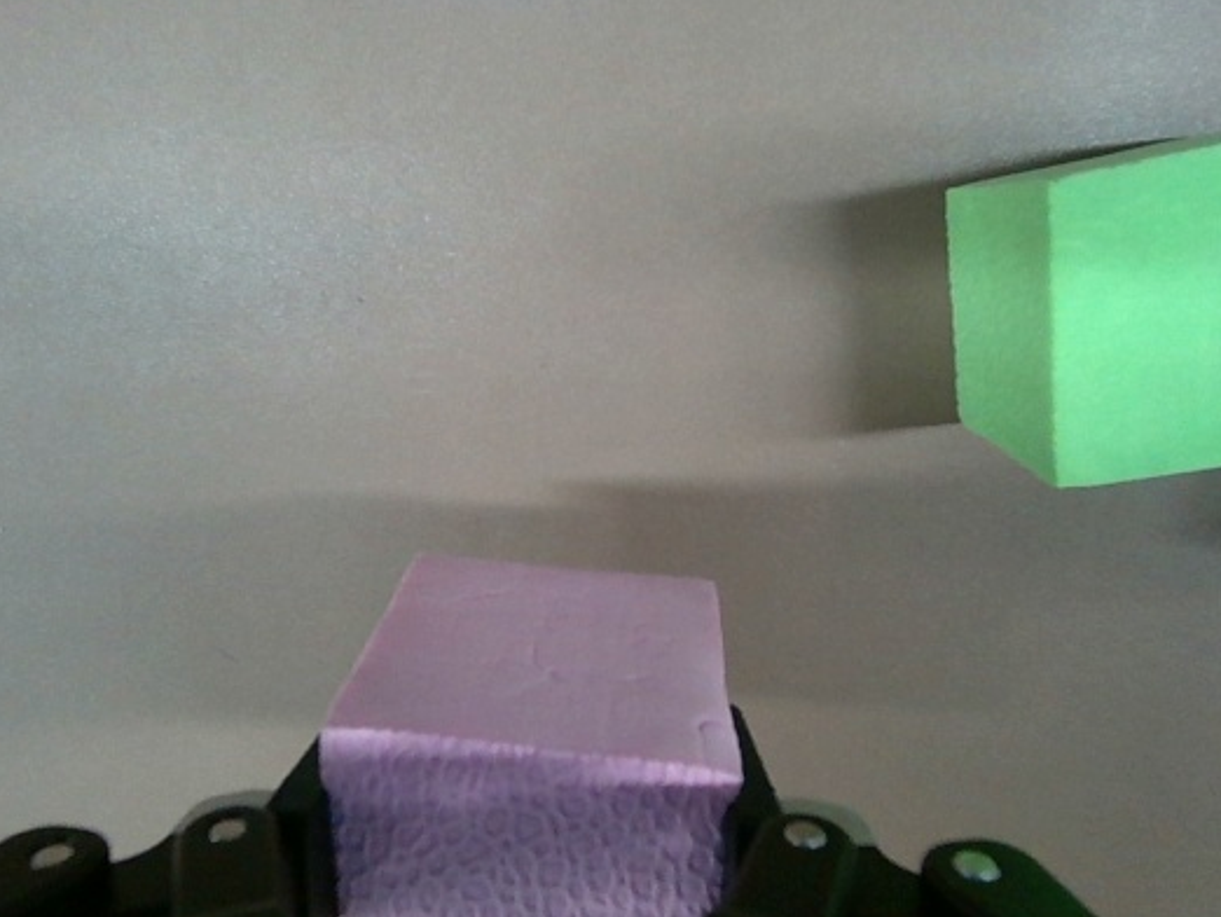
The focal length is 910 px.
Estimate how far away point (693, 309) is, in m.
0.228
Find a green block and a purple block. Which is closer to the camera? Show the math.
Green block: pixel (1147, 291), depth: about 16.4 cm
Purple block: pixel (529, 749), depth: about 12.4 cm
Comparison: 12.4 < 16.4
Answer: purple block
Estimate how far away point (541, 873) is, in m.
0.129
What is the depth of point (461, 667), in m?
0.140
